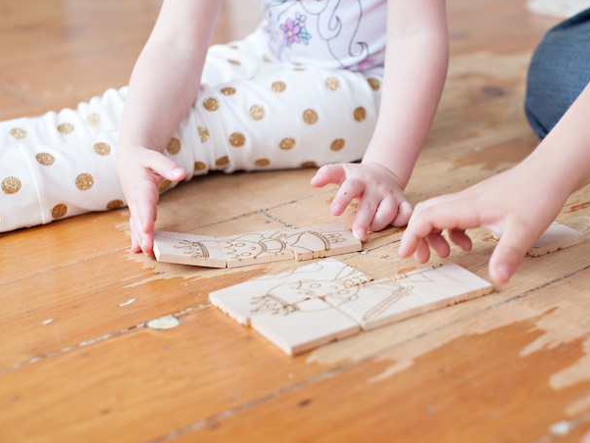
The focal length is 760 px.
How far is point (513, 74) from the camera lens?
5.08ft

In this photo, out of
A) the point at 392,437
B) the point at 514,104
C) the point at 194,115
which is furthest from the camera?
the point at 514,104

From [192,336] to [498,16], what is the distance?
5.81ft

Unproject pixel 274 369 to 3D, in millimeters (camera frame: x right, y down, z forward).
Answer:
(-16, 120, 620)

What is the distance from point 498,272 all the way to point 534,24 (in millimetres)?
1561

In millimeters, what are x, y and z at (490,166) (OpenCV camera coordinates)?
(279, -79, 1085)

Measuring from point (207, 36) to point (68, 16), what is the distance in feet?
4.61

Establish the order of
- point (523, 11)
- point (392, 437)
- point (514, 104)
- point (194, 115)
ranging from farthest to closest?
point (523, 11)
point (514, 104)
point (194, 115)
point (392, 437)

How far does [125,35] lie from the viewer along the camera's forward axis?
6.63 feet

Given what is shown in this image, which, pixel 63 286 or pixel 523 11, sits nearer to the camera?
pixel 63 286

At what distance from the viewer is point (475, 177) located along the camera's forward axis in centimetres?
104

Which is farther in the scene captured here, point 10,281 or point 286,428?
point 10,281

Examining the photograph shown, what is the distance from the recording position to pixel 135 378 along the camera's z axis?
0.62 meters

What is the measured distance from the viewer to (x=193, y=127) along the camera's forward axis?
104cm

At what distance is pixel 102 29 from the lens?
2111mm

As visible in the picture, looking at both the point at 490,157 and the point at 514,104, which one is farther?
the point at 514,104

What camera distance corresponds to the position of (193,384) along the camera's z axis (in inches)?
23.8

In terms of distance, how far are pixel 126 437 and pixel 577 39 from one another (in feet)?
3.00

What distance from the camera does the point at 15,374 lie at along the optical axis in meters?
0.63

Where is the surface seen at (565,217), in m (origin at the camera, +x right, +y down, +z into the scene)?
(0.32, -0.01, 0.89)

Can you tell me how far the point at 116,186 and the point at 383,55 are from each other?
471mm

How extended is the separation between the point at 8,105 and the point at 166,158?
69cm

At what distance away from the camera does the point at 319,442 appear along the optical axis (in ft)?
1.76
